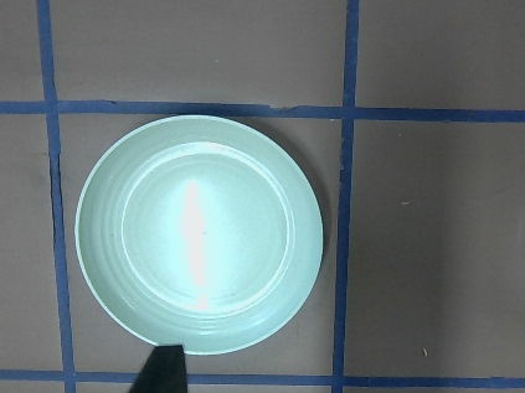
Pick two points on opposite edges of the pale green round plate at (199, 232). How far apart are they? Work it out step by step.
Real span: about 20.6 cm
Edges: (77, 202), (319, 266)
Span in the image = sqrt((319 - 77)^2 + (266 - 202)^2) = 250 px
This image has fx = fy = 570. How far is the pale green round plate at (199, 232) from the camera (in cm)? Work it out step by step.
Depth = focal length * real span / span in the image = 570 * 20.6 / 250 = 47.0 cm
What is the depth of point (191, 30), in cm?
46.3
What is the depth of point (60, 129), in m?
0.473
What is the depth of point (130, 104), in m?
0.470
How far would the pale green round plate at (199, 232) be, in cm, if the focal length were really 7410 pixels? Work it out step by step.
Depth = focal length * real span / span in the image = 7410 * 20.6 / 250 = 610.6 cm
